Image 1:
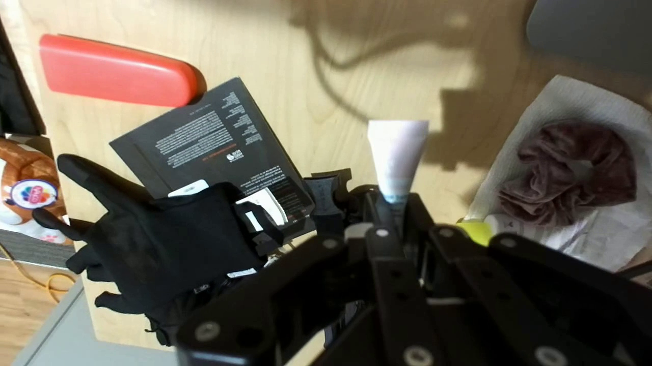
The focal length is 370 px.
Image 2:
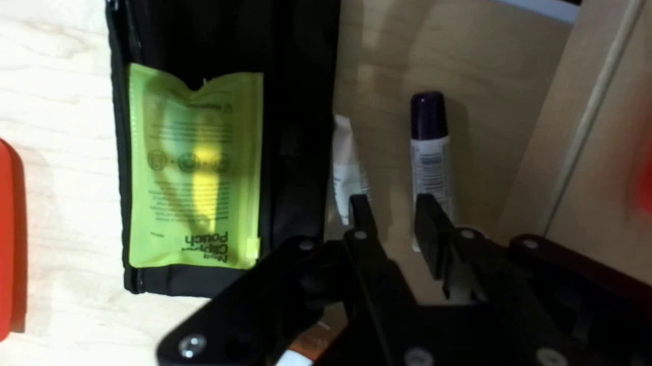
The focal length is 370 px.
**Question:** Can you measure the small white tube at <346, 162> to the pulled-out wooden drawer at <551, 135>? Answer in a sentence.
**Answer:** A straight line from the small white tube at <346, 162> to the pulled-out wooden drawer at <551, 135> would be 94 millimetres long.

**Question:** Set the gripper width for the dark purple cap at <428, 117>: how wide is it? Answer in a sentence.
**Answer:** The span of the dark purple cap at <428, 117> from edge to edge is 16 millimetres.

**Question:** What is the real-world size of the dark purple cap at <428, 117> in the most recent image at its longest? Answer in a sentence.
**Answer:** Taking its longest dimension, the dark purple cap at <428, 117> in the most recent image measures about 23 millimetres.

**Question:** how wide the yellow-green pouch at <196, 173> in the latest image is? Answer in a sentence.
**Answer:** The physical width of the yellow-green pouch at <196, 173> in the latest image comes out to 58 millimetres.

